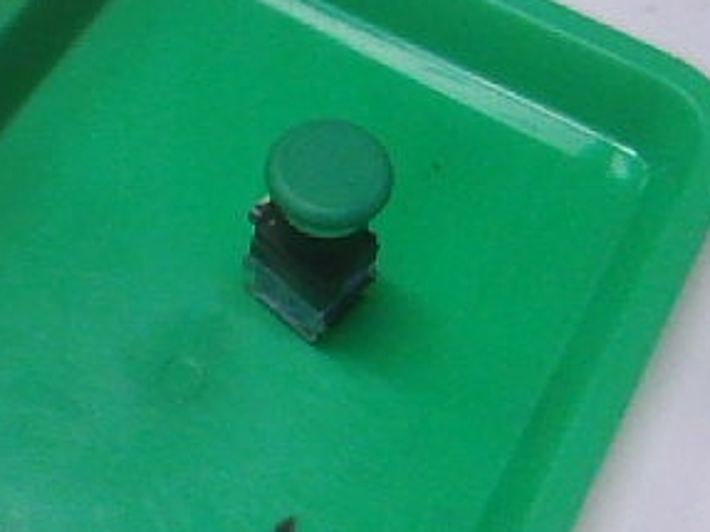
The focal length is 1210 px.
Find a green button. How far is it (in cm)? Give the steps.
Location: (330, 171)
Opposite edges: (268, 179), (392, 179)
Size in pixels = 392 - 268 = 124 px
Actual size ~ 3.6 cm
Distance = focal length * actual size / size in pixels = 1210 * 3.6 / 124 = 35.1 cm
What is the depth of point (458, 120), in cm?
46.0
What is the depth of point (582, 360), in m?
0.400
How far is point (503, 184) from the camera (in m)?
0.449
